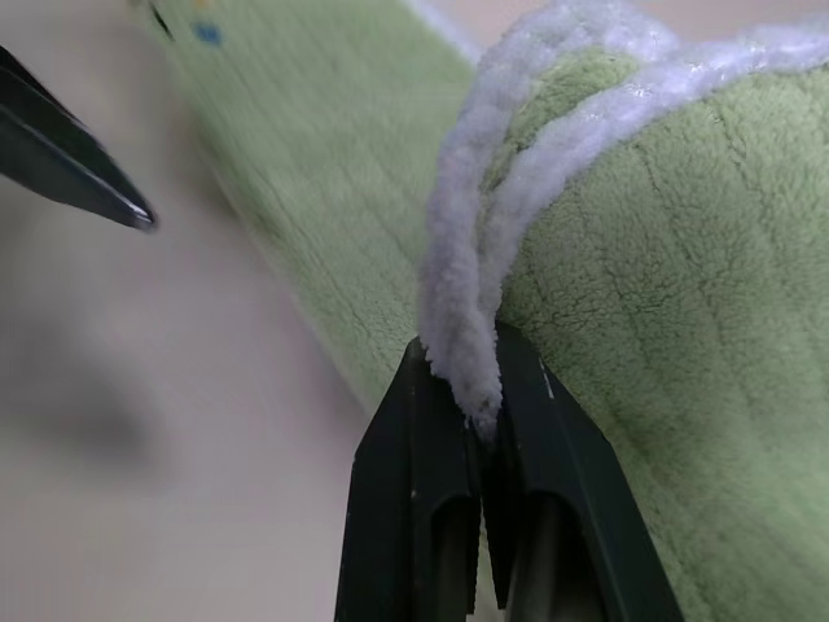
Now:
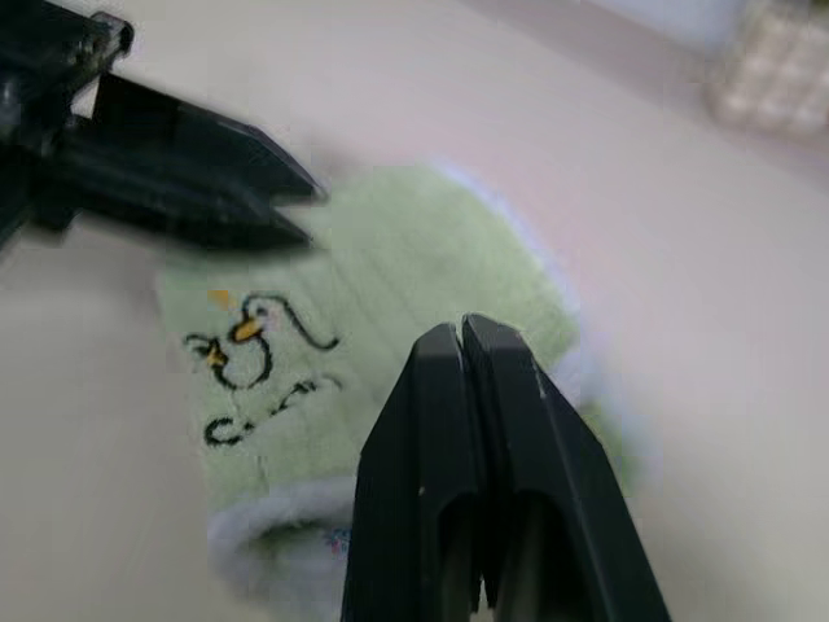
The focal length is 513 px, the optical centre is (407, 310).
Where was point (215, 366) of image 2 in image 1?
moved
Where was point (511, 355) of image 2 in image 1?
on the gripper
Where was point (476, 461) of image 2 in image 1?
on the gripper
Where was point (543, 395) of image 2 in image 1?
on the gripper
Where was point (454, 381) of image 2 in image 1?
on the gripper
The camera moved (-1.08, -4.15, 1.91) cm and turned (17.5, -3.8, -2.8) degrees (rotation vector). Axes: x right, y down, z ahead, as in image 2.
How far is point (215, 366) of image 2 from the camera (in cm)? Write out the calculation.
Same point in image 1: it moved, so can't triangulate
Estimated depth ~ 14.8 cm
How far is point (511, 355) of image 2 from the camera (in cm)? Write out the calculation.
Same point in image 1: it moves with the camera, so can't triangulate
Estimated depth ~ 7.5 cm
